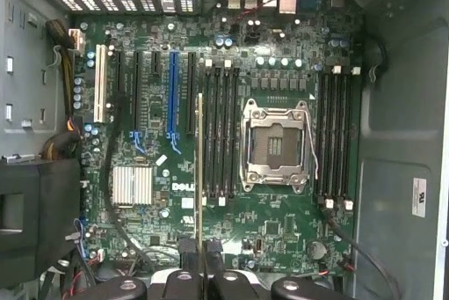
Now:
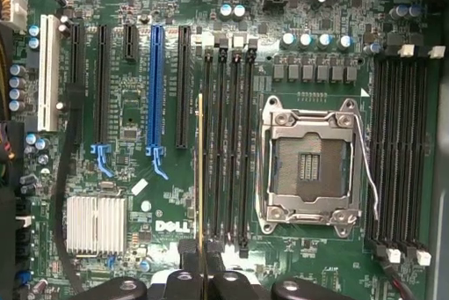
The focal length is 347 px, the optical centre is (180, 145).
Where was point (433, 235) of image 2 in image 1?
[357, 190]
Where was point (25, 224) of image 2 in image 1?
[83, 186]
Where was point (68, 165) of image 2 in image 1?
[113, 146]
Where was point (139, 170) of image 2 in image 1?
[161, 148]
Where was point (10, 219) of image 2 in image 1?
[77, 180]
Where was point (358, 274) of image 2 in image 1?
[308, 218]
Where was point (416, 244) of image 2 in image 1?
[345, 196]
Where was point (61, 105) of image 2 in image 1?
[109, 105]
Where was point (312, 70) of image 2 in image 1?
[276, 82]
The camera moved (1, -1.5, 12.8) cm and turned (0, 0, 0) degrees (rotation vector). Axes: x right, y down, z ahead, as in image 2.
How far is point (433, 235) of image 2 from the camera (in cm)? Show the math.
Same point in image 1: (357, 190)
Lens distortion: too large to triangulate
Depth ≈ 24.9 cm
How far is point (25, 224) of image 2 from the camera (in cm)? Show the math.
Same point in image 1: (83, 186)
Lens distortion: small
With the camera's turn undone = (83, 186) rotated by (0, 0, 0) degrees = (83, 186)
Disparity in x = 83 - 25 = 58 px
Pixels from centre = 83 - 180 = -97 px
Depth = (focal length × move right - pixels from centre × move ahead) / disparity = (347 × 1 - (-97) × 12.8) / 58 = (347 - (-1241.6)) / 58 = 1588.6 / 58 = 27.4 cm
